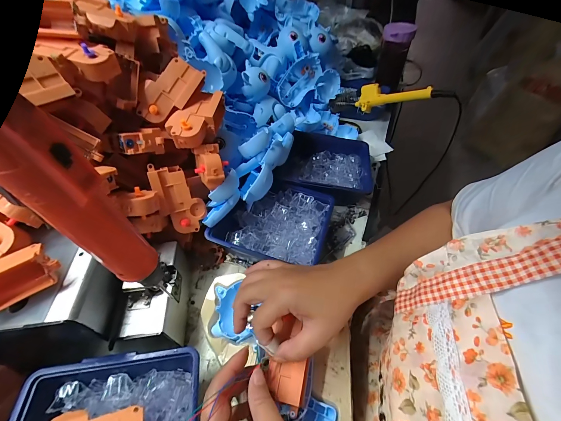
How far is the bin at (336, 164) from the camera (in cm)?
47.3
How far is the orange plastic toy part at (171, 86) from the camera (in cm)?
34.4
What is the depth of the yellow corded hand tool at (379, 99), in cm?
48.2
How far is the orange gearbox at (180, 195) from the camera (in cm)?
34.8
